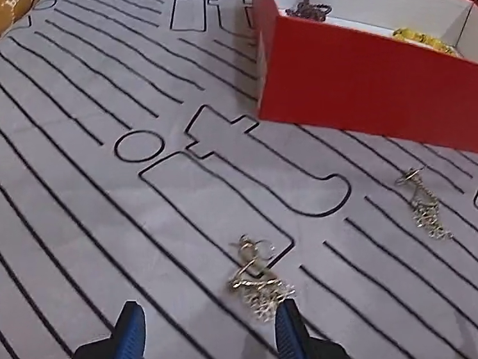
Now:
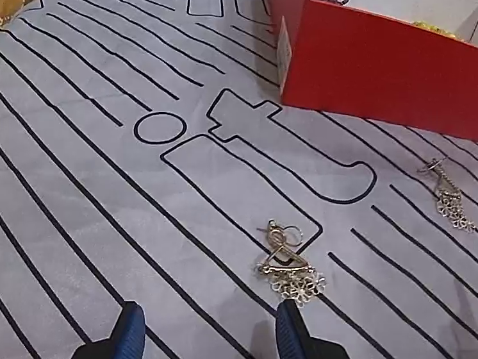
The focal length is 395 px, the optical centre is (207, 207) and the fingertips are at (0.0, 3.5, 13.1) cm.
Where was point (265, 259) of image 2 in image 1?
[236, 273]
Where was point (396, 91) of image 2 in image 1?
[374, 102]
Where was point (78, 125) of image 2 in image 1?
[61, 145]
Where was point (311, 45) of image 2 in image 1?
[286, 60]
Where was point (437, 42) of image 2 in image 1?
[417, 53]
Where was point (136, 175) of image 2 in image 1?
[115, 193]
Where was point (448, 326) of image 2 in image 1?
[421, 336]
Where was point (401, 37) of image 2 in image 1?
[378, 49]
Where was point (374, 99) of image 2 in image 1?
[352, 111]
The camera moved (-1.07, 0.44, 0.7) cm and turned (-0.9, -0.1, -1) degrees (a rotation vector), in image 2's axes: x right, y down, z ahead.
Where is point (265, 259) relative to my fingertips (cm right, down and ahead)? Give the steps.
Match in image 1: (236, 273)
Lens distortion: small
With the camera's turn undone = (236, 273) rotated by (0.9, 0.1, 1) degrees = (236, 267)
Disparity in x = 236 − 265 = -29 px
Pixels from centre = 236 − 207 = 29 px
Depth = (focal length × move right − pixels from centre × move ahead) / disparity = (395 × (-1.07) − 29 × 0.7) / (-29) = (-422.65 − 20.3) / (-29) = -442.95 / (-29) = 15.3 cm
Right of the camera = (x − centre x) × depth / focal length = (265 − 207) × 15.3 / 395 = 2.2 cm
Down from the camera = (y − centre y) × depth / focal length = (259 − 207) × 15.3 / 395 = 2.0 cm
Offset = (right, down, depth) − fingertips = (2.2, 2.0, 15.3) − (0.0, 3.5, 13.1) = (2.2, -1.5, 2.2) cm
Would closing now pinch that exact spot? no
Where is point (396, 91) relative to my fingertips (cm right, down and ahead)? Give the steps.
Match in image 1: (374, 102)
Lens distortion: too large to triangulate
Estimated depth ≈ 19.6 cm
Right of the camera ≈ 10.5 cm
Down from the camera ≈ -6.5 cm
Offset = (right, down, depth) − fingertips = (10.5, -6.5, 19.6) − (0.0, 3.5, 13.1) = (10.5, -10.0, 6.5) cm
Would closing now pinch that exact spot? no
